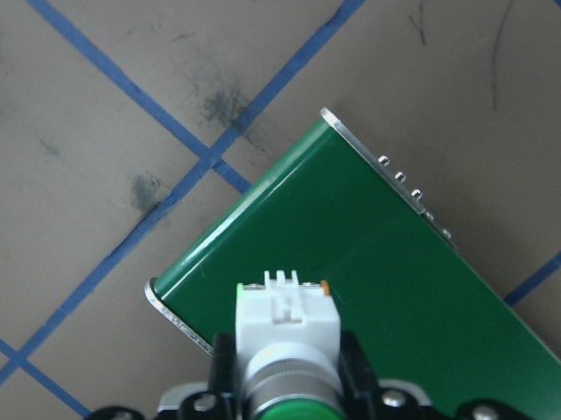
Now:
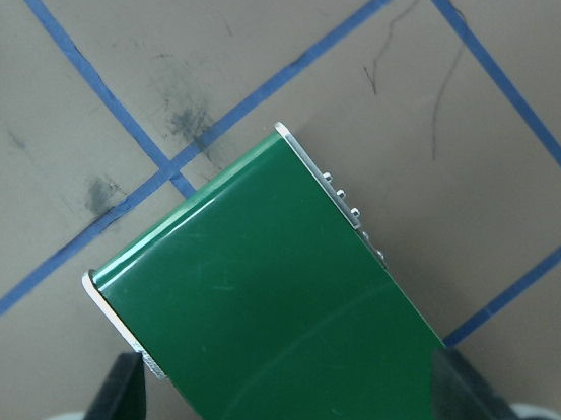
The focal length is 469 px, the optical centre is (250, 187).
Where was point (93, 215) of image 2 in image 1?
[141, 213]
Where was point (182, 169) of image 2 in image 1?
[223, 156]
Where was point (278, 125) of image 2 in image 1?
[324, 112]
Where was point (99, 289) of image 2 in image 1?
[162, 298]
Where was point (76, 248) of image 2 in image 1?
[130, 246]
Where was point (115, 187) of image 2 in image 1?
[157, 182]
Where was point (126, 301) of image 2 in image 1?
[192, 308]
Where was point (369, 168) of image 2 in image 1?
[423, 128]
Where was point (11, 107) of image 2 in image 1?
[36, 115]
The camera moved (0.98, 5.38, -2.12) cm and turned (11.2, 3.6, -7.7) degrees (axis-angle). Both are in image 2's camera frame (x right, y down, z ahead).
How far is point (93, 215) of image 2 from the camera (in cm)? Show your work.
Same point in image 1: (141, 213)
Lens distortion: small
Without the rotation = (141, 213) rotated by (-11.2, -3.6, 7.7) degrees = (97, 290)
Disparity in y = 290 - 215 = 75 px
Pixels from centre = 290 - 187 = 103 px
Depth = (focal length · move down - pixels from centre · move ahead) / disparity = (469 · 5.38 - 103 · (-2.12)) / 75 = (2523.22 - (-218.36)) / 75 = 2741.58 / 75 = 36.6 cm
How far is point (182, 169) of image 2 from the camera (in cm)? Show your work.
Same point in image 1: (223, 156)
Lens distortion: small
Without the rotation = (223, 156) rotated by (-11.2, -3.6, 7.7) degrees = (191, 242)
Disparity in y = 242 - 169 = 73 px
Pixels from centre = 242 - 187 = 55 px
Depth = (focal length · move down - pixels from centre · move ahead) / disparity = (469 · 5.38 - 55 · (-2.12)) / 73 = (2523.22 - (-116.6)) / 73 = 2639.82 / 73 = 36.2 cm
